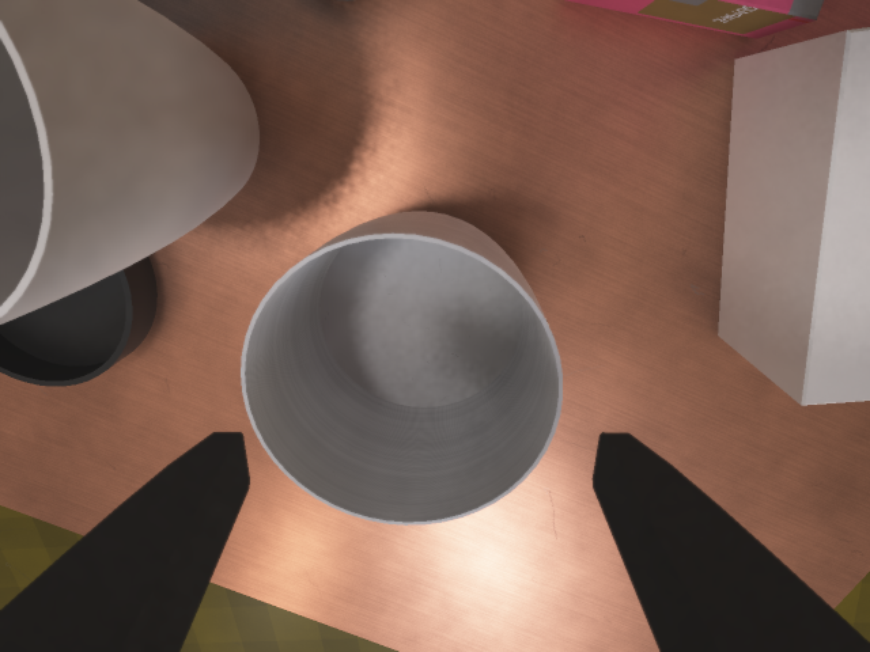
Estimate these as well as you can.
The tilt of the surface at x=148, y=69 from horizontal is 88°.
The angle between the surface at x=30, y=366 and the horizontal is 89°.
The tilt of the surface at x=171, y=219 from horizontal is 87°.
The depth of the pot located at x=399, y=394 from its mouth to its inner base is 0.079 metres.
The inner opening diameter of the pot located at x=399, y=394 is 0.105 metres.
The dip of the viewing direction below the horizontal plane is 70°.
